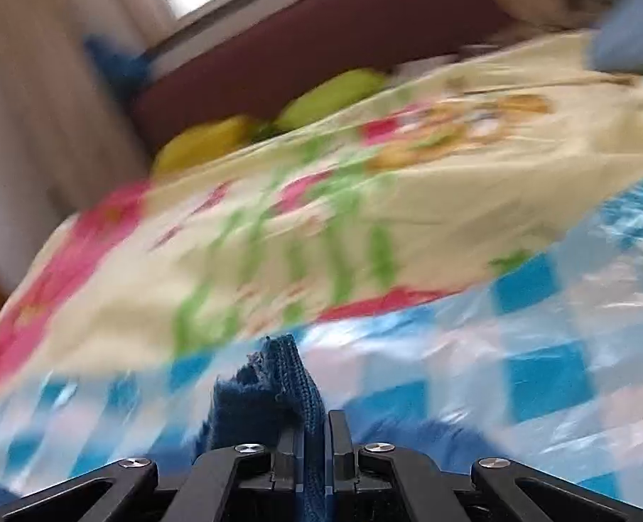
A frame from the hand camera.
estimated depth of point <172, 113> (centimeters) = 217
estimated depth of point <72, 389> (centimeters) = 58
estimated depth of point <364, 20> (centimeters) = 180
